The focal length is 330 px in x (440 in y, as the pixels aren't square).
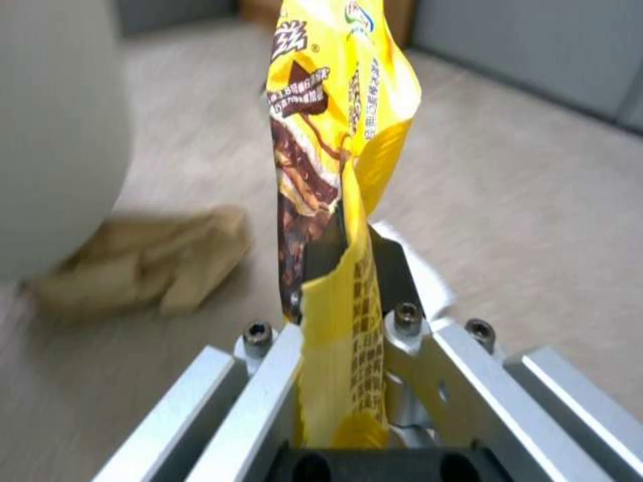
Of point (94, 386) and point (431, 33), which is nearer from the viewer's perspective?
point (94, 386)

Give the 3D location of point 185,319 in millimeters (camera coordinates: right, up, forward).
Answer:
(-124, -53, 295)

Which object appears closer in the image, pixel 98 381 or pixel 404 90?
pixel 404 90

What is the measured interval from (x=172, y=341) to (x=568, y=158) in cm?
72.4

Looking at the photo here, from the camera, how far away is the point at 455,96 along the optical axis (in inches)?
31.28

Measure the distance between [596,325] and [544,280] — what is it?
59 mm

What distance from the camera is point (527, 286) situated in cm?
37.3

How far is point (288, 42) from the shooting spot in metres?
0.125

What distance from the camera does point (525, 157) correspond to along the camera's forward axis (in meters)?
0.608

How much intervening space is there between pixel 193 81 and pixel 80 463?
620mm

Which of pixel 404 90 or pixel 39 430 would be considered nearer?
pixel 404 90

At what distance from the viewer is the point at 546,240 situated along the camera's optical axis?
17.25 inches

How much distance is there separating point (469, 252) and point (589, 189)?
322 millimetres

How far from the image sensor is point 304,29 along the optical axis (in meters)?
0.125

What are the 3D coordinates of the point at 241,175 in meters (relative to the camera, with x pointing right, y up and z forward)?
(-0.119, 0.074, 0.480)

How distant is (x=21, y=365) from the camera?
0.819 ft

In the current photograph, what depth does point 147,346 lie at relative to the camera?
10.76 inches

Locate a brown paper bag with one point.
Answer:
[147,262]
